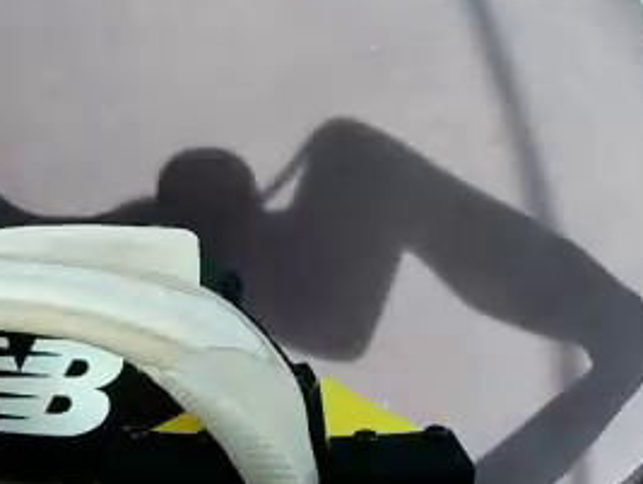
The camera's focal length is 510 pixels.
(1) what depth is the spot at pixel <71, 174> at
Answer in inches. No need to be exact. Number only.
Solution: 12
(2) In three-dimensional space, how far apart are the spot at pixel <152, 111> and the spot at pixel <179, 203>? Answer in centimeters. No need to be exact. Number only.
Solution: 7
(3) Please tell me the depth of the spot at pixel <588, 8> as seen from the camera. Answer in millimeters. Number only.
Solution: 511
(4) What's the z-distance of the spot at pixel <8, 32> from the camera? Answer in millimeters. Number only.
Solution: 295
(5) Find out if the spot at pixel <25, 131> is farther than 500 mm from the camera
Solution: No.
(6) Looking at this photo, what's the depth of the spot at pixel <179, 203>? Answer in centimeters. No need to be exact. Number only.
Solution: 34
